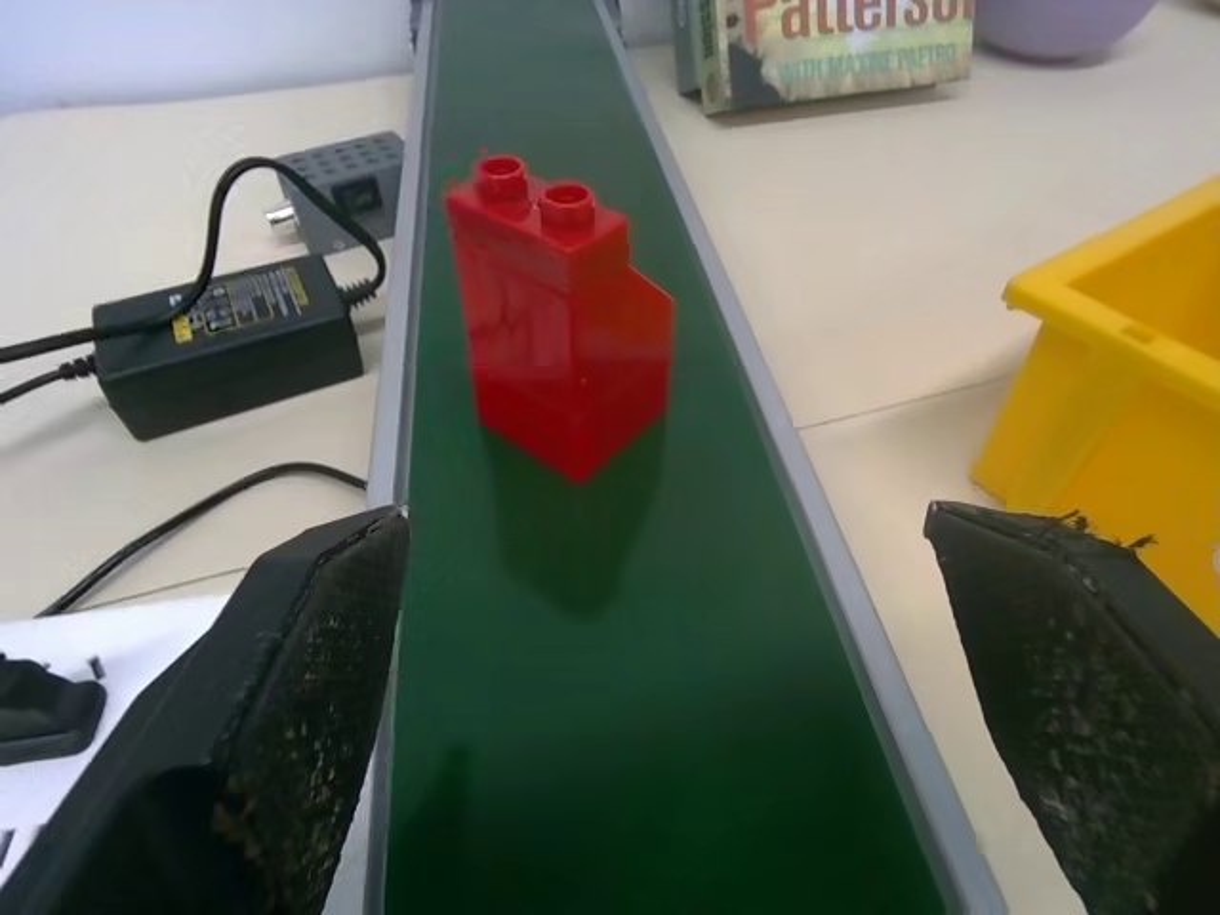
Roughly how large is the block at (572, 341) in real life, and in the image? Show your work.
True size ≈ 6.2 cm
Opposite edges: (547, 181), (593, 475)
Size in the image = √((593 - 547)² + (475 - 181)²) = 298 px
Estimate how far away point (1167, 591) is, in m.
0.069
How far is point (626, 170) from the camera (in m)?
0.269
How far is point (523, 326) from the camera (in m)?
0.154
